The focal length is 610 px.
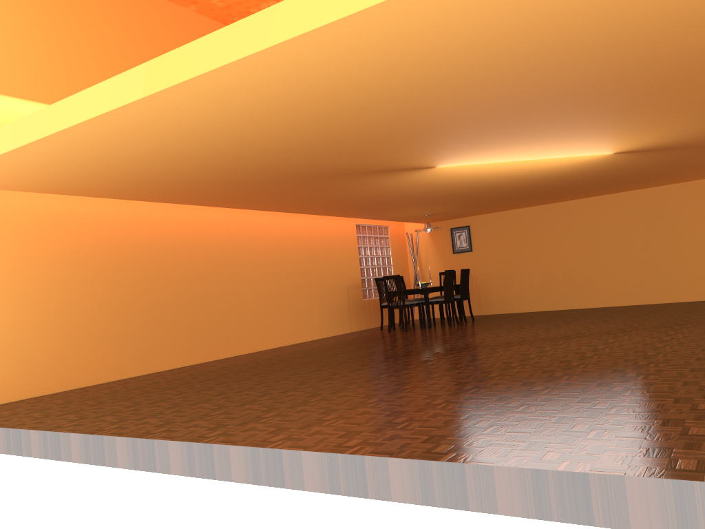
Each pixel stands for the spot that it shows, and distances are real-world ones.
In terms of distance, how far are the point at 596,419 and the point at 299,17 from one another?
2088 millimetres

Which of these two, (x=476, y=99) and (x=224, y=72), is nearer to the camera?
(x=224, y=72)

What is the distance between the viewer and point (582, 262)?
9586 mm

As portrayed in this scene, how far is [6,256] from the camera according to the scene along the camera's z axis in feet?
17.2

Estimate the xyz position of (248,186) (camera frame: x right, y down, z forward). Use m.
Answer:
(-0.97, -0.73, 5.73)

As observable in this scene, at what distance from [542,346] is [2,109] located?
202 inches

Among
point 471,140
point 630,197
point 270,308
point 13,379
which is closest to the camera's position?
point 471,140

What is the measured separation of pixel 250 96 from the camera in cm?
322

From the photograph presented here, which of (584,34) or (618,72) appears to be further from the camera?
(618,72)

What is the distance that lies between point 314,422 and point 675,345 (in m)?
2.97

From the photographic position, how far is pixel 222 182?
5409 mm

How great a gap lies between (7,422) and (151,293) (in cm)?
248

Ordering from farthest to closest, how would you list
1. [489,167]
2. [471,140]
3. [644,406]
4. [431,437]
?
[489,167]
[471,140]
[644,406]
[431,437]

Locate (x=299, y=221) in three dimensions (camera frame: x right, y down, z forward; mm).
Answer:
(-758, -611, 8673)

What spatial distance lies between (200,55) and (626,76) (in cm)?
239

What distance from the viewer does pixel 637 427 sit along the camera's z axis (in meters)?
2.39

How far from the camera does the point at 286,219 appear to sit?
8451 mm

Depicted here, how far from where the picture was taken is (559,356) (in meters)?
4.57

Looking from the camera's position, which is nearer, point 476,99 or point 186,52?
point 186,52

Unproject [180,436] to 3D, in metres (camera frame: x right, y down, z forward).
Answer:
(-0.87, 0.87, 3.08)

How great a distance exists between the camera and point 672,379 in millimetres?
3279

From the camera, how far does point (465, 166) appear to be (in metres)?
5.82

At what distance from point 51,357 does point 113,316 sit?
2.41 ft
